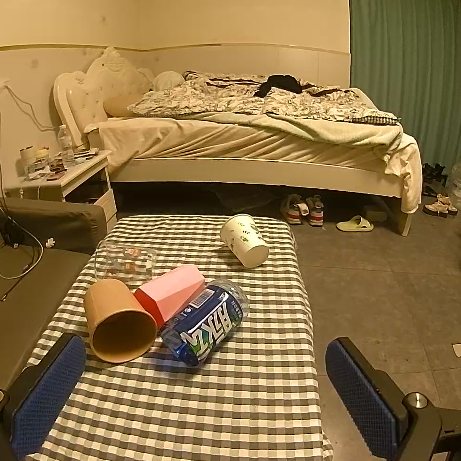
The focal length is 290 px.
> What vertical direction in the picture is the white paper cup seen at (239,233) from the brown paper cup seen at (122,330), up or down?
up
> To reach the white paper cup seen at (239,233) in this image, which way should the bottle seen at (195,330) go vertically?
up
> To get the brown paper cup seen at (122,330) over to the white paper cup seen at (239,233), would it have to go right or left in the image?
right
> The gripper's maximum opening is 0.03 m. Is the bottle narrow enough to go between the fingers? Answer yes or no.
no
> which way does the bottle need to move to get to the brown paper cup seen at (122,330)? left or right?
left
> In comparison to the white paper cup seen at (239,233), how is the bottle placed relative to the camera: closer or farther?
closer
